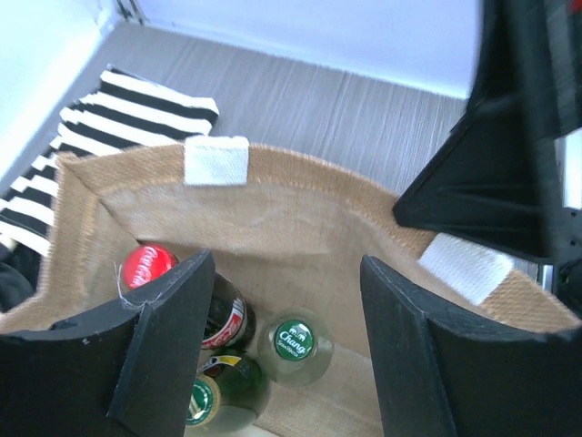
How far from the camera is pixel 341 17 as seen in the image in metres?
0.529

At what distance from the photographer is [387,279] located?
0.112 meters

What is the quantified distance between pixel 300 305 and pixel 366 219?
175mm

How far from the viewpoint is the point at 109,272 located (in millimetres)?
227

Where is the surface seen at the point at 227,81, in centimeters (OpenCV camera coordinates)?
(-9.7, -21.3, 54.7)

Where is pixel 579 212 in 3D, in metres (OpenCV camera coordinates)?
(0.349, -0.009, 0.426)

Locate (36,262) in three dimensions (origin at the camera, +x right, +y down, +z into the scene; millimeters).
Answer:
(-308, 51, 426)

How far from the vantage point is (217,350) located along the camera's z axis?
0.986ft

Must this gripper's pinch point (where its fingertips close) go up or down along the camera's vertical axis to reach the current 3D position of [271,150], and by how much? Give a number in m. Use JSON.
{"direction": "up", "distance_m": 0.057}

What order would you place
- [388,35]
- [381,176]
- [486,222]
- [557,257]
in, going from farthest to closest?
1. [388,35]
2. [381,176]
3. [486,222]
4. [557,257]

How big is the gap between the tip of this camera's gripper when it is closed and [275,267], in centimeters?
16.4

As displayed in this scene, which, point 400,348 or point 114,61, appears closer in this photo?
point 400,348

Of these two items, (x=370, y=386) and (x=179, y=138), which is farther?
(x=179, y=138)

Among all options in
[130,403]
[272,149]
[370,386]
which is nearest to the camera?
[130,403]

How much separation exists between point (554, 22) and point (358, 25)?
1.650ft

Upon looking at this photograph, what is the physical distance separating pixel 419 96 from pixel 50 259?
512mm

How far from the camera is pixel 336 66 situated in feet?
1.829

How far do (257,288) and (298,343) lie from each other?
127 millimetres

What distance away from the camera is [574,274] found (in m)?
0.392

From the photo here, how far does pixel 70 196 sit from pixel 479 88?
8.06 inches

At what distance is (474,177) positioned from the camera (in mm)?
146

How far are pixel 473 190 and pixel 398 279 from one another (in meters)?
0.066

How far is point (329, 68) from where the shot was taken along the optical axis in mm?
552

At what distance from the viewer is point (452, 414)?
6.9 centimetres

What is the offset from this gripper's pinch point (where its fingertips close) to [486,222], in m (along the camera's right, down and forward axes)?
(0.089, -0.016, 0.007)

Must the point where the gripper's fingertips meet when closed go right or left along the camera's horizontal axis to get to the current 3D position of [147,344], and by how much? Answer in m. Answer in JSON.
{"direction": "left", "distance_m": 0.031}
